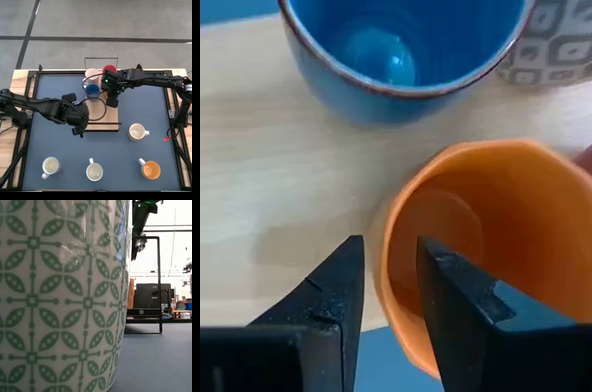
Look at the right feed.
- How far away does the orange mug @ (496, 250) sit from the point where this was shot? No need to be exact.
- 19 centimetres
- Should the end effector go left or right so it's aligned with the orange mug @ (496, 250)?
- right
